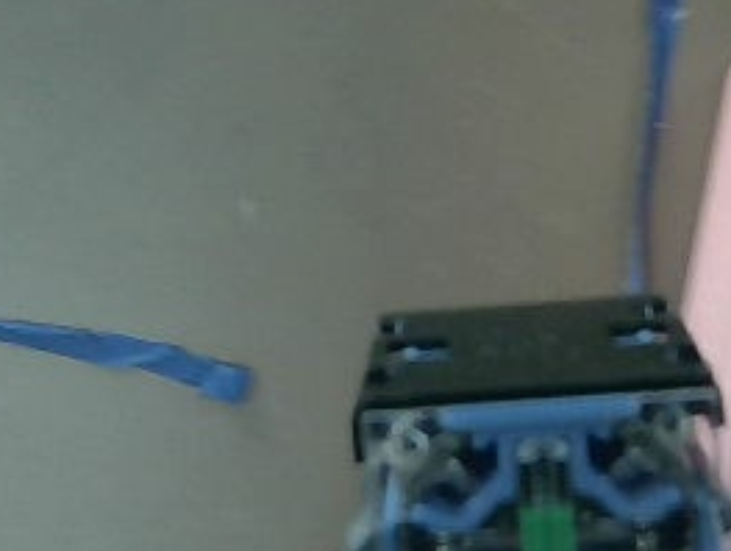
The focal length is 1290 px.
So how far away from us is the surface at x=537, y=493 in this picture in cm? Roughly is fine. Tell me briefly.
12 centimeters or so.
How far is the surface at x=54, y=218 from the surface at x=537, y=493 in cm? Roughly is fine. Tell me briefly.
Around 28 centimeters, point to point.
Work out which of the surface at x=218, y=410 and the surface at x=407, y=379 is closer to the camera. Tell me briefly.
The surface at x=407, y=379 is in front.
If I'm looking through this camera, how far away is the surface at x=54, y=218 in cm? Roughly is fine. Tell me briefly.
It's 37 centimeters away.
